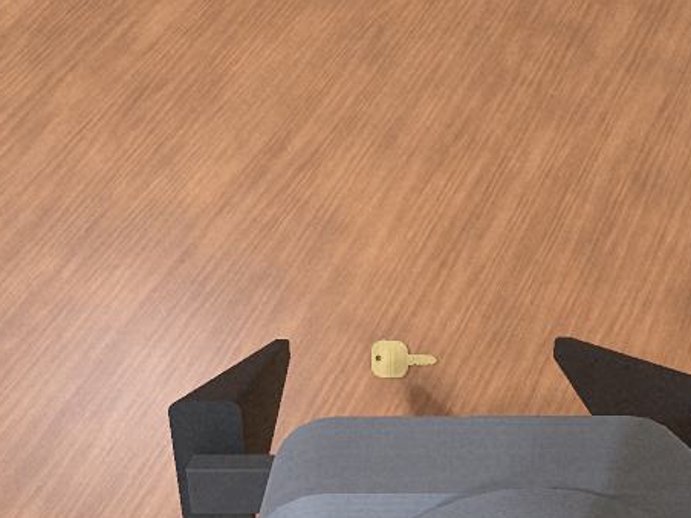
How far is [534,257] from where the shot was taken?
0.31 metres

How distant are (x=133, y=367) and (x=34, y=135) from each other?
0.21 m

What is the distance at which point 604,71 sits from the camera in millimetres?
365

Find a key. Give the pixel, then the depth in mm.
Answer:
(395,359), 281 mm

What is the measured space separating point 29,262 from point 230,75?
0.698ft

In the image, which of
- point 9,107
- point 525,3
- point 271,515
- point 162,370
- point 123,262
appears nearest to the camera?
point 271,515

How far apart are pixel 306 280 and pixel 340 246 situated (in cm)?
3.5

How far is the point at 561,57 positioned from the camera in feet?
1.22

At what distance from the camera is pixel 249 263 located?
1.015ft

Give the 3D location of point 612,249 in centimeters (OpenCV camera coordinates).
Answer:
(19.2, -0.6, 30.9)

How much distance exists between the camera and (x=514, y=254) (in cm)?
30.9

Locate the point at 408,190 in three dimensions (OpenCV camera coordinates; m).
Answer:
(0.048, -0.052, 0.328)

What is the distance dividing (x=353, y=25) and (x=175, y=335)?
30.3 centimetres

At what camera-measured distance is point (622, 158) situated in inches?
13.19

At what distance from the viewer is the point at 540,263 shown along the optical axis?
30.6 centimetres

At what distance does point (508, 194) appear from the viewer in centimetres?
32.6

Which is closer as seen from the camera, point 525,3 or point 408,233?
point 408,233
